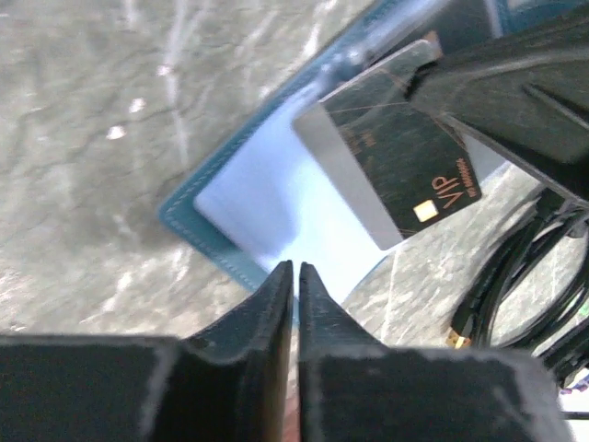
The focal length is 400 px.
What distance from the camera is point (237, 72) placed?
0.13 metres

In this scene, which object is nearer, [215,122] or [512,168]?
[215,122]

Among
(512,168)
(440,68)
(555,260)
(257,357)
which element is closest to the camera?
(257,357)

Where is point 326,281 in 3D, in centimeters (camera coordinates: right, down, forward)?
(1.5, 2.9, 19.2)

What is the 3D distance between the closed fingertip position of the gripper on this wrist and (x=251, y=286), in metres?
0.03

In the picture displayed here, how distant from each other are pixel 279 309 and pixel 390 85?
0.09 metres

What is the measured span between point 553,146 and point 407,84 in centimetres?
5.9

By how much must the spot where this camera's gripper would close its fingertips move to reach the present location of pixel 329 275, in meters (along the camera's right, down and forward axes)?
(0.016, 0.008, 0.041)

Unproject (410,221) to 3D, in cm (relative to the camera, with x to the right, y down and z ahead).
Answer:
(5.4, 0.0, 18.0)

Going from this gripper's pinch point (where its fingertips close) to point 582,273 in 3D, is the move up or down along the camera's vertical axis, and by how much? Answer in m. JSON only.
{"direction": "down", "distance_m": 0.026}

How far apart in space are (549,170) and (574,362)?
372mm

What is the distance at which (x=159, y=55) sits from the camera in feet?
0.39

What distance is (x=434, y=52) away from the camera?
14.0 cm

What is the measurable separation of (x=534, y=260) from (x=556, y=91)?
14.0 centimetres

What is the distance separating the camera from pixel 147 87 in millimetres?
123

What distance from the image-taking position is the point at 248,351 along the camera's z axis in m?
0.07

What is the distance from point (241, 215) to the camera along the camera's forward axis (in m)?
0.15

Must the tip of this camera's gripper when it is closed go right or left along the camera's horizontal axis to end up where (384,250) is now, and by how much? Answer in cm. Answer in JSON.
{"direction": "right", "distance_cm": 4.3}

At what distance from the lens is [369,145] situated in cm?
15.4

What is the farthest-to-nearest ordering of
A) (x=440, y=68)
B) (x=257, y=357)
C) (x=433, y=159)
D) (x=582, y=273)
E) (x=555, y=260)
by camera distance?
(x=582, y=273)
(x=555, y=260)
(x=433, y=159)
(x=440, y=68)
(x=257, y=357)

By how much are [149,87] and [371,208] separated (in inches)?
3.91

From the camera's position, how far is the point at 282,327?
97 millimetres

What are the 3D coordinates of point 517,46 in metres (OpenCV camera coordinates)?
(0.072, -0.056, 0.123)

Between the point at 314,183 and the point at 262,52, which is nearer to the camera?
the point at 262,52

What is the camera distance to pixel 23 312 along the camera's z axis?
13.9cm

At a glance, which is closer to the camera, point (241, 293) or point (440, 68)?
point (440, 68)

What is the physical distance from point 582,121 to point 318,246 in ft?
0.36
